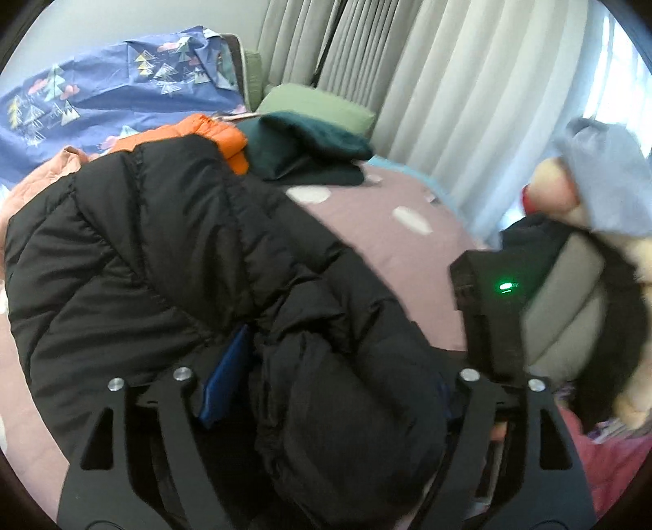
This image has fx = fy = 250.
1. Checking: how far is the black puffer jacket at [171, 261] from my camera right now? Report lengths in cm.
13.5 cm.
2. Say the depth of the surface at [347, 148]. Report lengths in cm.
41.8 cm.
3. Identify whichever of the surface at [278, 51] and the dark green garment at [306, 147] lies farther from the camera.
The surface at [278, 51].
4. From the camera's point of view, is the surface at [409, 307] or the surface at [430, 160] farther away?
The surface at [430, 160].
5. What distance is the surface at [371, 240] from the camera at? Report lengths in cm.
33.0 cm.
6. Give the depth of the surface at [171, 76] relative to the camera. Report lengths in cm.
67.1 cm.
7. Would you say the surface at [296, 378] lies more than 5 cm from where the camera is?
Yes.
